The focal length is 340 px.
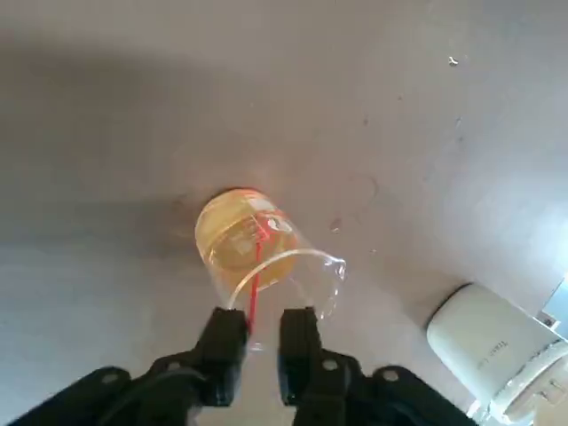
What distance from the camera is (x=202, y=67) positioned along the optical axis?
0.698 ft

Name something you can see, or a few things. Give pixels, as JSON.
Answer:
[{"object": "small clear glass measuring cup", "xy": [257, 245]}]

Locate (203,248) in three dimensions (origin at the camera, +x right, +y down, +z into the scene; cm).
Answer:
(-6.0, 2.3, 24.7)

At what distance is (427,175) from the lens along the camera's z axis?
34.7 cm

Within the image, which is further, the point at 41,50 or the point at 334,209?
the point at 334,209

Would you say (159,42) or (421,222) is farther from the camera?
(421,222)

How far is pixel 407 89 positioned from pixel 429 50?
0.03 metres

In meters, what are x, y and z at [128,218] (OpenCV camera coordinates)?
(-0.111, 0.001, 0.240)

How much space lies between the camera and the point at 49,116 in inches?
7.56

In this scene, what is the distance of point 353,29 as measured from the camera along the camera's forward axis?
0.24 metres

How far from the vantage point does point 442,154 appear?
34.2 centimetres

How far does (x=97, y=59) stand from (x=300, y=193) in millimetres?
170

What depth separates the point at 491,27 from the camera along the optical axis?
0.29m

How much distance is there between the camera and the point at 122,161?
0.22 m

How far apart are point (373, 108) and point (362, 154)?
0.04m

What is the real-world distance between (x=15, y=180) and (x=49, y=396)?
0.640ft

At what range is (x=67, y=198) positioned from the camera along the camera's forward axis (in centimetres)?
21.7

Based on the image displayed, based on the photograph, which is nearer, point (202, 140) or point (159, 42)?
point (159, 42)
